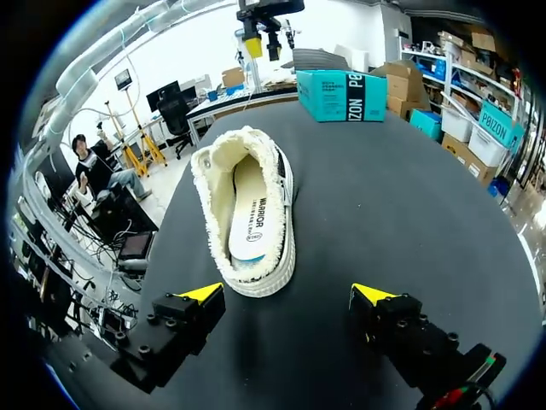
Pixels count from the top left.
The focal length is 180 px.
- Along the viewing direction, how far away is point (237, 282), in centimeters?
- 14.2 centimeters
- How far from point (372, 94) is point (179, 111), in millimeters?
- 2710 millimeters
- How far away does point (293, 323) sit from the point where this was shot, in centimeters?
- 14.5 centimeters
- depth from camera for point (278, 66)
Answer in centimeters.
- 232.3 centimeters
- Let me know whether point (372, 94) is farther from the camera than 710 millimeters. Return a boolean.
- False
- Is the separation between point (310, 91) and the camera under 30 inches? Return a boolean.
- True
